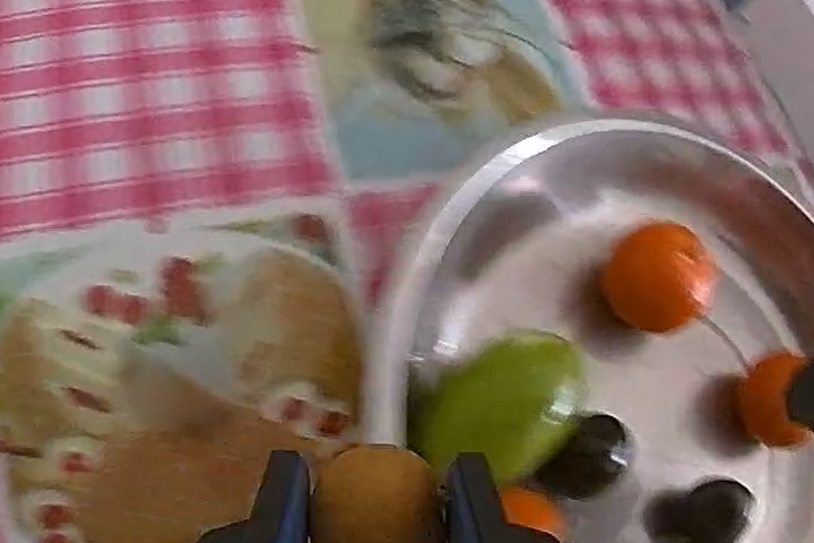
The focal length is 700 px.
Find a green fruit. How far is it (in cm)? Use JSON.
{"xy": [511, 402], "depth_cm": 18.5}
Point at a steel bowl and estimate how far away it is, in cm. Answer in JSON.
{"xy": [511, 243], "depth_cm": 23.2}
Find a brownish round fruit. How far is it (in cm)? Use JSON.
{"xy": [372, 515], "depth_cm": 10.8}
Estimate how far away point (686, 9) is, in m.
0.325
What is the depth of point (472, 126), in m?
0.256
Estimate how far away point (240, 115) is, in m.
0.232
